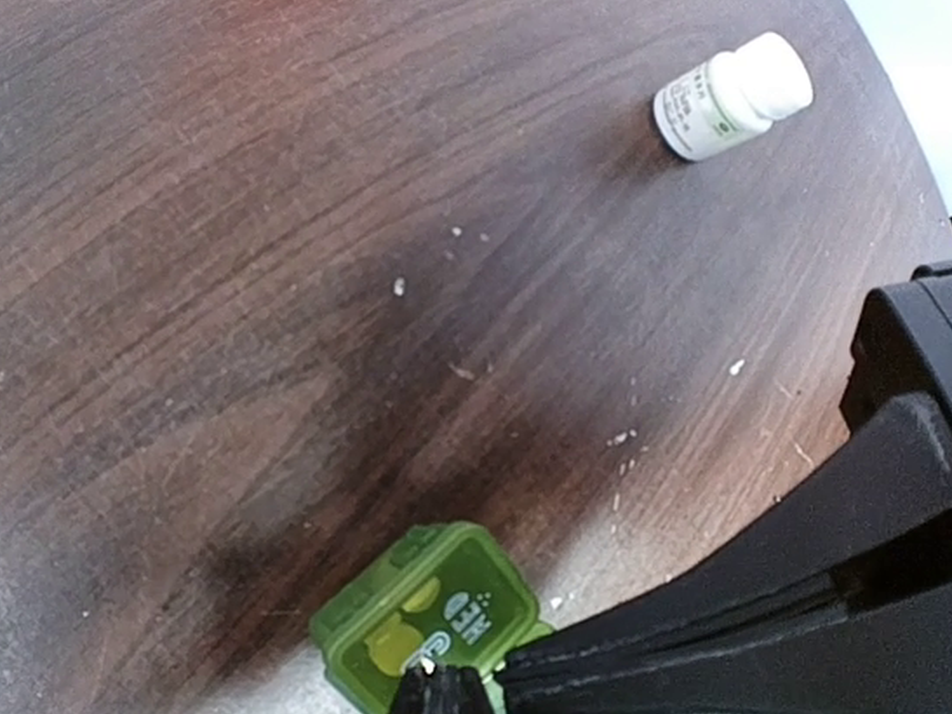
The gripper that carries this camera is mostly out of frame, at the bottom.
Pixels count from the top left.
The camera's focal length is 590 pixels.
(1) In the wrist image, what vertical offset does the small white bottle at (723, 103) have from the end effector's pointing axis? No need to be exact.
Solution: Up by 105 millimetres.
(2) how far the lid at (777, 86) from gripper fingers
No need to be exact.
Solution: 182 millimetres.
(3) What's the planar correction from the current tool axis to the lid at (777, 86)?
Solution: Right by 100 millimetres, up by 112 millimetres.
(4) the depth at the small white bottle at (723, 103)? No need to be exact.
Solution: 152 millimetres.
